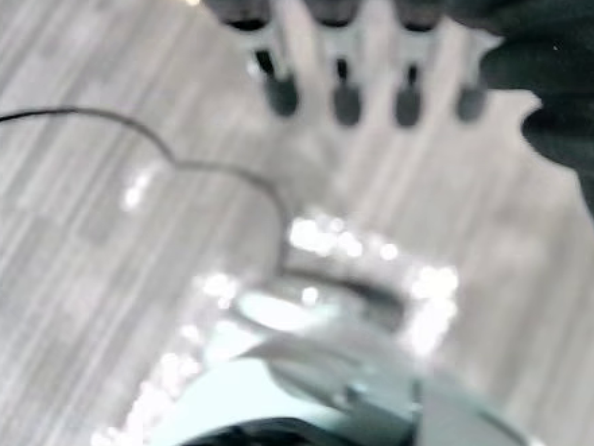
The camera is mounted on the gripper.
The photo places the spot at (561, 53) at a depth of 51 millimeters.
Seen from the camera, the spot at (419, 346) lies at a depth of 559 millimeters.
Looking through the camera, the spot at (503, 365) is about 536 millimeters away.
